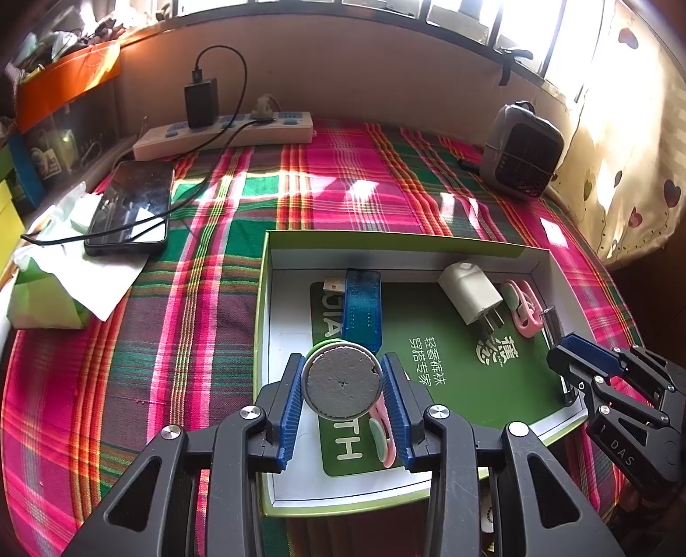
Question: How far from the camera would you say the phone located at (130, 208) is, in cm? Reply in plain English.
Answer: Seen from the camera, the phone located at (130, 208) lies at a depth of 17.5 centimeters.

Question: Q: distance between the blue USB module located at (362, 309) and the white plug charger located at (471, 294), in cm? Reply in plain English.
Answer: The 3D distance between the blue USB module located at (362, 309) and the white plug charger located at (471, 294) comes to 7.7 centimeters.

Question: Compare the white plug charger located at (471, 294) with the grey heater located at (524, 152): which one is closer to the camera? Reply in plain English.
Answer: Of the white plug charger located at (471, 294) and the grey heater located at (524, 152), the camera is closer to the white plug charger.

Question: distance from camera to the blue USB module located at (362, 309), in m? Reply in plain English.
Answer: The range from the camera to the blue USB module located at (362, 309) is 0.152 meters.

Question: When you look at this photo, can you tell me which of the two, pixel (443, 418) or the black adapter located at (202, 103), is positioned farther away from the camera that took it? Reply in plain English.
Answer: Of pixel (443, 418) and the black adapter located at (202, 103), the one sitting further away is the black adapter located at (202, 103).

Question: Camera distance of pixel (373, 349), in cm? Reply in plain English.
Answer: From where the picture was taken, pixel (373, 349) is about 14.2 centimeters away.

